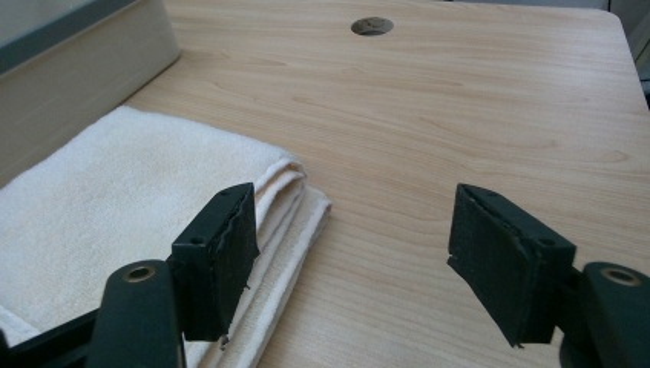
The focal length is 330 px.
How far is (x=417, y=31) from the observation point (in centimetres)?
36.9

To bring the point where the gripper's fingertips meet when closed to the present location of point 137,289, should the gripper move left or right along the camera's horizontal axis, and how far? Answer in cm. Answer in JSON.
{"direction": "left", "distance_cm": 4.3}

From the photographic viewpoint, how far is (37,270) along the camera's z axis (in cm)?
14.6

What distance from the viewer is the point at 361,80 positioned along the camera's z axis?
314 millimetres

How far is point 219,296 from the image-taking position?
7.2 centimetres

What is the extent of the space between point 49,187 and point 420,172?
21.8 centimetres

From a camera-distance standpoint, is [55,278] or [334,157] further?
[334,157]

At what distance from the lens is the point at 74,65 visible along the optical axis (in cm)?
27.4

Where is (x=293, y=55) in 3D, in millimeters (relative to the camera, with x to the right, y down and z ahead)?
(-33, -137, 358)

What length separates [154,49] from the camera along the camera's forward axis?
0.342 m

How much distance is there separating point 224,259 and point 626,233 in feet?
0.729

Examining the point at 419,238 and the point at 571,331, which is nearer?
the point at 571,331

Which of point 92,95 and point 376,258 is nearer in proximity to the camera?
point 376,258

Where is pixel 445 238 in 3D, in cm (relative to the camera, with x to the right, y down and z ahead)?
(7.1, 3.2, 19.5)

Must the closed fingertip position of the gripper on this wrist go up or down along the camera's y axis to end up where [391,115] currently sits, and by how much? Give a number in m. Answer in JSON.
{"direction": "up", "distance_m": 0.063}

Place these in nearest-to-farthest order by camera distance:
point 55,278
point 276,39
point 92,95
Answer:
1. point 55,278
2. point 92,95
3. point 276,39

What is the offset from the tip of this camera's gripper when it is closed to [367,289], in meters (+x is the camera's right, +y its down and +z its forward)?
(0.014, 0.050, 0.067)

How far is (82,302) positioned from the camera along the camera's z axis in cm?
13.8

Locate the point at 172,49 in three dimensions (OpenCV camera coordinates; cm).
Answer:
(-16.7, -14.7, 36.4)

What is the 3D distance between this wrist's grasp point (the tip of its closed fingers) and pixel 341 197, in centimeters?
11.1

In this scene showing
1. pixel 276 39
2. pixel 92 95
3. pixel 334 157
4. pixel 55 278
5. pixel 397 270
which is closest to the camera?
pixel 55 278

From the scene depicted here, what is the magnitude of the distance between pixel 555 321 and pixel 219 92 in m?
0.319

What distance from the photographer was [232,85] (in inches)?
13.05

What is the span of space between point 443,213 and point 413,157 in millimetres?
52

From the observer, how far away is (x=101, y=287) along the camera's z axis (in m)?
0.145

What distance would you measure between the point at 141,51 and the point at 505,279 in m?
0.371
